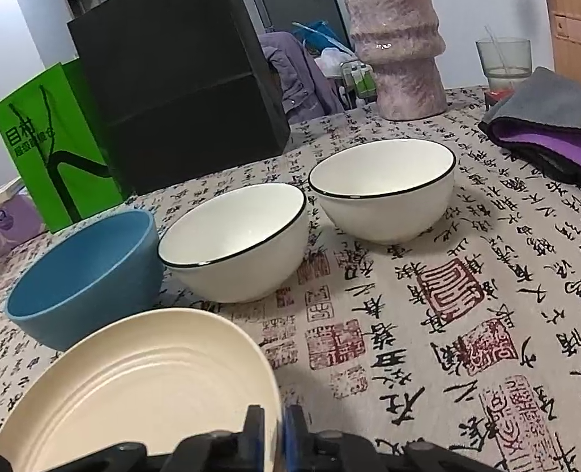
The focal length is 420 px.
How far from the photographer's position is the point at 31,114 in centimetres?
60.4

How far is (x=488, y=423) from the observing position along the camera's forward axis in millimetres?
171

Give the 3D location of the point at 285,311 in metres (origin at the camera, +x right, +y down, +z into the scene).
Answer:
(-0.003, 0.054, 0.297)

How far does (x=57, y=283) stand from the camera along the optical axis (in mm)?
367

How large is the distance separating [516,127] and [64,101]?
0.645m

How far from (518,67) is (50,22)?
337.5 cm

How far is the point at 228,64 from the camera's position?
1.848 feet

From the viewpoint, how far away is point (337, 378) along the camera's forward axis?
231mm

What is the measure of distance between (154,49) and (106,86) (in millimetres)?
103

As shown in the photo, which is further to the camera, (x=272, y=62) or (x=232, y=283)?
(x=272, y=62)

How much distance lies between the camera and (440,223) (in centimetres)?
33.5

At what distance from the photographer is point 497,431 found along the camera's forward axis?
165 millimetres

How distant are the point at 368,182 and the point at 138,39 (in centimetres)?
42.7

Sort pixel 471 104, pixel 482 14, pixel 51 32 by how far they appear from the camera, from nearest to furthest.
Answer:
pixel 471 104, pixel 482 14, pixel 51 32

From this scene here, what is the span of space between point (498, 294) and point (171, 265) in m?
0.217

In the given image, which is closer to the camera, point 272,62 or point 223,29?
point 223,29

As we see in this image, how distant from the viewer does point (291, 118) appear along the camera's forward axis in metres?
1.250

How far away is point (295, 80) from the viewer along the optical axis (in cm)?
122.1

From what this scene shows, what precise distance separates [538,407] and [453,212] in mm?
197

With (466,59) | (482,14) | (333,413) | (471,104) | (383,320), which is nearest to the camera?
(333,413)

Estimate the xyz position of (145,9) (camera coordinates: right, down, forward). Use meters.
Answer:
(-0.204, -0.345, 0.532)

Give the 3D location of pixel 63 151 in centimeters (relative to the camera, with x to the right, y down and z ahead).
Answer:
(-38.2, -16.0, 64.1)

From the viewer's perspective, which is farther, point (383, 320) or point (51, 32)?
point (51, 32)
